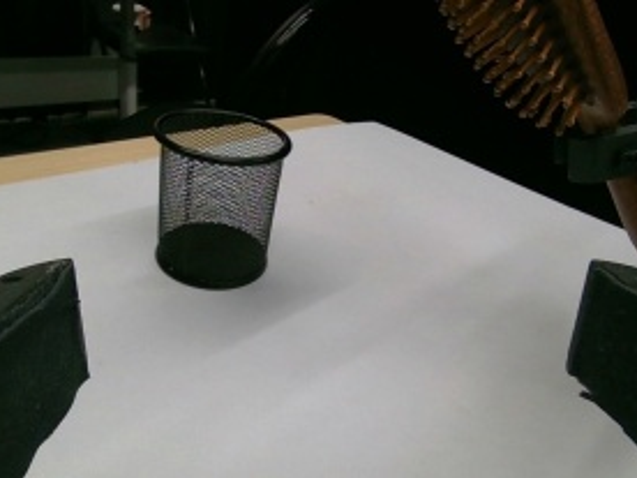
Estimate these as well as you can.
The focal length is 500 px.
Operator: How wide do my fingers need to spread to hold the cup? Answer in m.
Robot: Probably around 0.075 meters.
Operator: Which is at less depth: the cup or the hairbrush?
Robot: That would be the hairbrush.
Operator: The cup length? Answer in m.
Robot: It measures roughly 0.128 meters.
